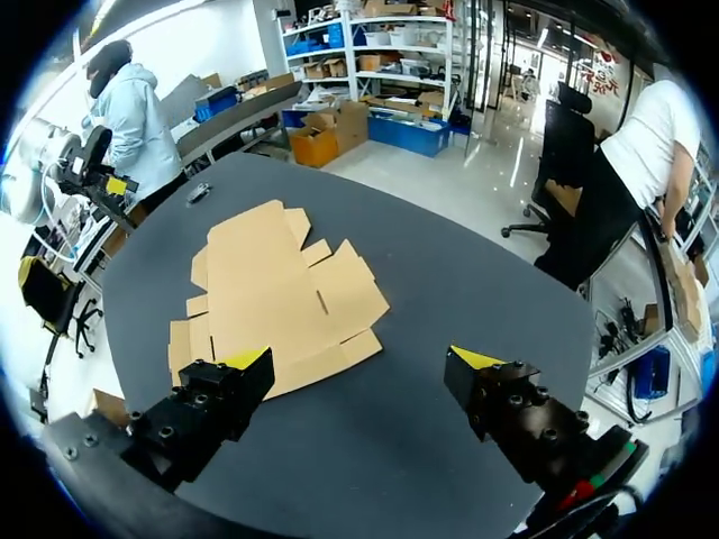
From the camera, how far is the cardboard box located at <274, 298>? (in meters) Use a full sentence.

From the viewpoint of this photo, the cardboard box located at <274, 298> is 0.35 m away.

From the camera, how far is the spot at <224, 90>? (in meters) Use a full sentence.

From the viewpoint of this photo, the spot at <224, 90> is 1.39 m away.

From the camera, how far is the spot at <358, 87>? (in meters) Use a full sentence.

From the viewpoint of this photo, the spot at <358, 87> is 2.24 m away.

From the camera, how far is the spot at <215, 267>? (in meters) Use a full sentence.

From the viewpoint of this photo, the spot at <215, 267> is 0.40 m away.

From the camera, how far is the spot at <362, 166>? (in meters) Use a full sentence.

From the viewpoint of this photo, the spot at <362, 166> is 1.90 m away.

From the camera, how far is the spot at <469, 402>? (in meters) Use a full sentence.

From the viewpoint of this photo, the spot at <469, 402> is 0.08 m away.

